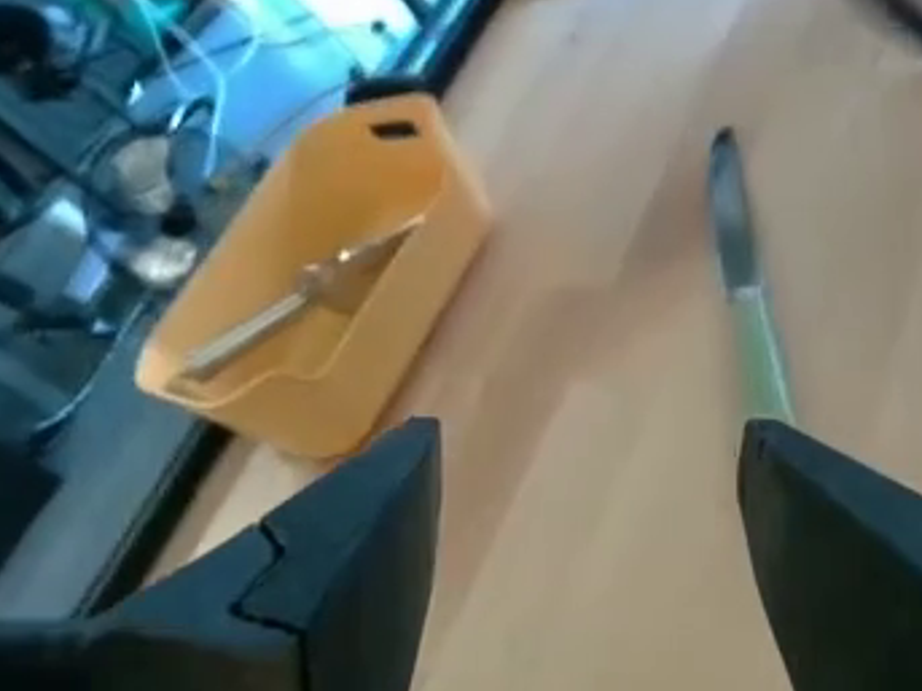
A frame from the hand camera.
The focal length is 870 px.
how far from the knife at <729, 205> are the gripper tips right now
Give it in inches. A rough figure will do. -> 12
